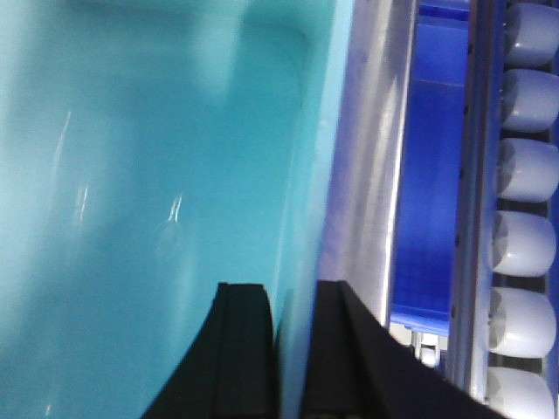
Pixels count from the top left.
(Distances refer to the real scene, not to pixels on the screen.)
the spot at column 370, row 358 to the spot at column 144, row 292 straight line = 0.153 m
the spot at column 403, row 374 to the spot at column 15, row 214 straight line = 0.189 m
the spot at column 360, row 123 to the spot at column 169, row 18 straight line = 0.113 m
the spot at column 338, row 258 observed depth = 0.229 m
d_depth(the spot at column 360, row 123, the spot at column 370, row 358) = 0.166 m
depth at the spot at column 169, row 18 = 0.209 m
farther from viewpoint the spot at column 144, row 292 vs the spot at column 403, row 374 = The spot at column 144, row 292
